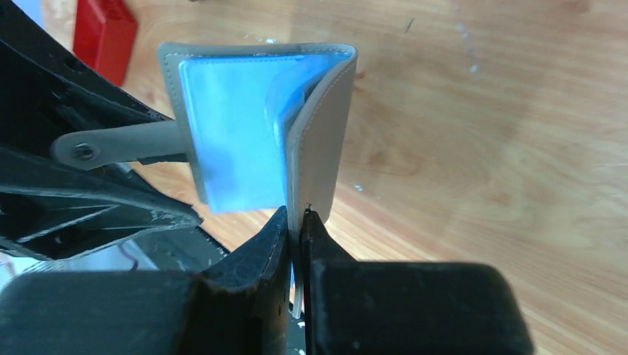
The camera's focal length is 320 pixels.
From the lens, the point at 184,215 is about 15.1 centimeters away.
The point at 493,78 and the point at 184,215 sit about 16.4 centimeters from each other.
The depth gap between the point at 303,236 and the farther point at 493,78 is 4.8 centimeters.
